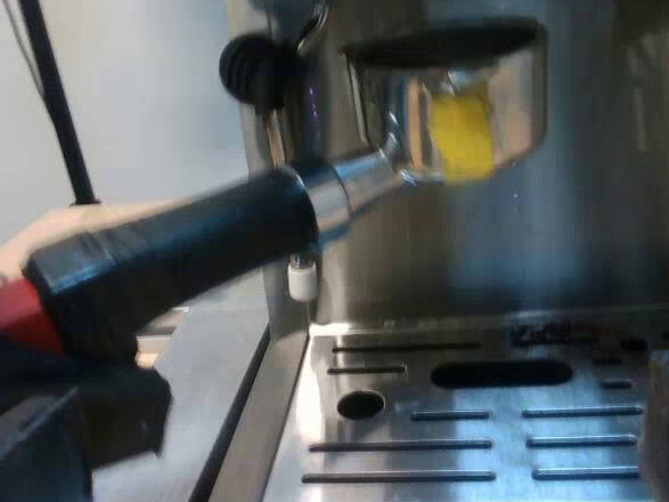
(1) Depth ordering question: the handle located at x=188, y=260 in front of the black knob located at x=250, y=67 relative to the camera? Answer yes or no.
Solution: yes
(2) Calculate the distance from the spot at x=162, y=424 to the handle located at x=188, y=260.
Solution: ~4.4 centimetres
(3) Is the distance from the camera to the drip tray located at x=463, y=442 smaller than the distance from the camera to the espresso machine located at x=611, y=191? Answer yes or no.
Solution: yes
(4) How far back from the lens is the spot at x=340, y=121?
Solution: ~29.1 centimetres
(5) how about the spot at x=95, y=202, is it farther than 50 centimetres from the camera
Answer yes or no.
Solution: yes
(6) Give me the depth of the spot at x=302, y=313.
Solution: ~33.5 centimetres
